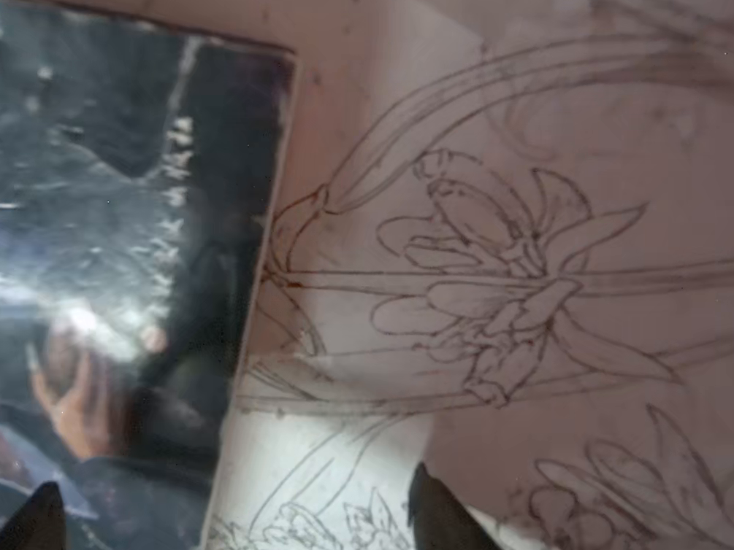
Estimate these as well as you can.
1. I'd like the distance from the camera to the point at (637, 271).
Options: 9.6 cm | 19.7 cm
9.6 cm
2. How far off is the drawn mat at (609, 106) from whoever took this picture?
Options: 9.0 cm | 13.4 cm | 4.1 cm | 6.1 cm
9.0 cm
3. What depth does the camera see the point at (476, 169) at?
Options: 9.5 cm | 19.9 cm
9.5 cm
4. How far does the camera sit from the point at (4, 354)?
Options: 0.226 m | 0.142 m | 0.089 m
0.089 m
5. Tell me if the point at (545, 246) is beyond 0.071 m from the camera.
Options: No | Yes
Yes
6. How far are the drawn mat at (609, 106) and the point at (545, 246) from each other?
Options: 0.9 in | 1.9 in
0.9 in
